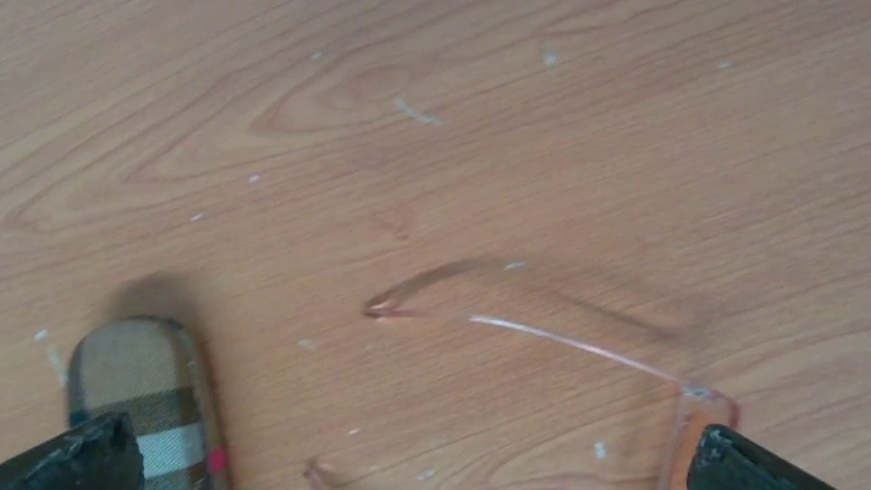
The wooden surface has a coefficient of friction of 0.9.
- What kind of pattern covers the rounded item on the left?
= A plaid check
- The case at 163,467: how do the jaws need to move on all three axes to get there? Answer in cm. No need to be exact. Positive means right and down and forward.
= [-10, 12, 9]
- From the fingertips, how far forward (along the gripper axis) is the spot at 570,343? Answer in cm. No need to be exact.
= 13
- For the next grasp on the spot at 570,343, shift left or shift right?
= right
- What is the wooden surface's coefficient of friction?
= 0.9
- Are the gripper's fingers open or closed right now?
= Open, spread wide apart
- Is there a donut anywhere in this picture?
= No, there is no donut in view.
